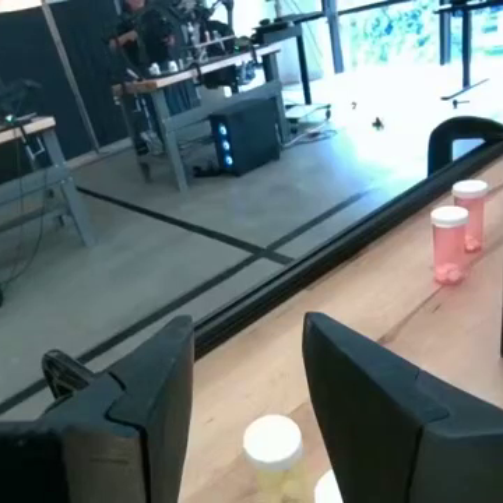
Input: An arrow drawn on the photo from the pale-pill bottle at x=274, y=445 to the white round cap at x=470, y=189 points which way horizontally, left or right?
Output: right
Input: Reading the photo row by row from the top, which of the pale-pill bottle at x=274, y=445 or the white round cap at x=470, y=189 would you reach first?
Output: the white round cap
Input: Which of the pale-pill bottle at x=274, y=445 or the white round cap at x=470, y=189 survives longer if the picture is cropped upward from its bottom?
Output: the white round cap
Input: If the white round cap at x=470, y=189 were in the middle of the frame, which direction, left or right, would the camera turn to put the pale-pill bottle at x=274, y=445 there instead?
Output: left
